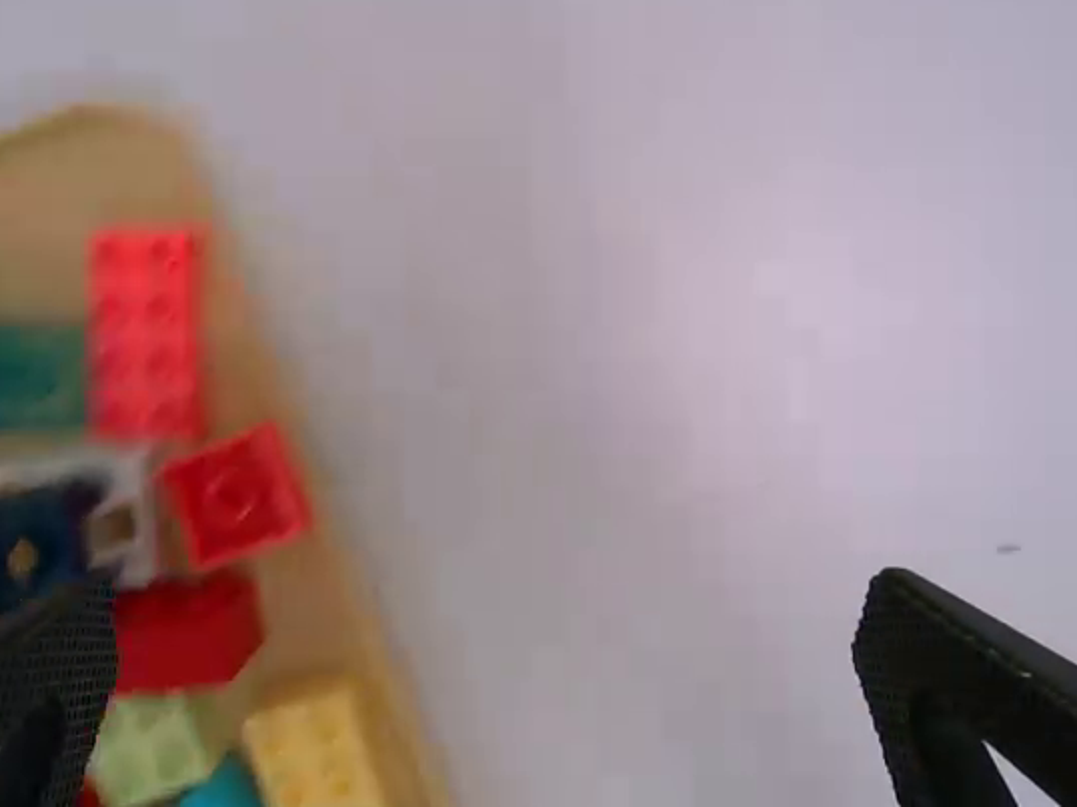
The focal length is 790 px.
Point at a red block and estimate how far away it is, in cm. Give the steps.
Location: (147, 331)
Endpoints: (146, 227), (146, 439)
Size in pixels = 439 - 227 = 212 px
Real size ~ 6.2 cm
Depth = focal length * real size / size in pixels = 790 * 6.2 / 212 = 23.1 cm
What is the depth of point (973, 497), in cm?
23.2
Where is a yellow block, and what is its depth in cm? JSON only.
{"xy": [313, 751], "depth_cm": 22.1}
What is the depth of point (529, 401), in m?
0.238
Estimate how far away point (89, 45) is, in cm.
24.1
